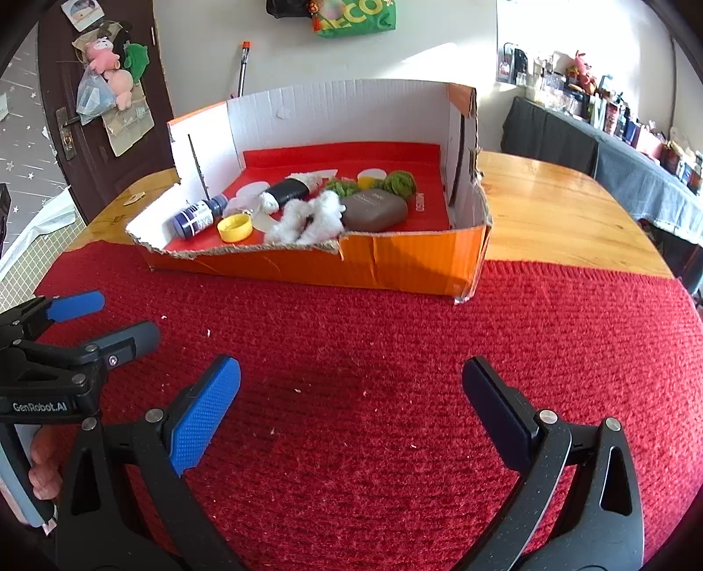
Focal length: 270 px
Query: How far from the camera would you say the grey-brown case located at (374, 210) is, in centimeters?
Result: 19.4 centimeters.
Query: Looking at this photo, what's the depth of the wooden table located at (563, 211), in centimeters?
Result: 23.8 centimeters.
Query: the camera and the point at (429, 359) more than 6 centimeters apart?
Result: Yes.
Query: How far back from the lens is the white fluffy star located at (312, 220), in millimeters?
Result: 201 millimeters.
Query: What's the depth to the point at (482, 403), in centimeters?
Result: 8.1 centimeters.
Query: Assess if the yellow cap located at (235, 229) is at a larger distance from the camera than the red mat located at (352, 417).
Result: Yes.
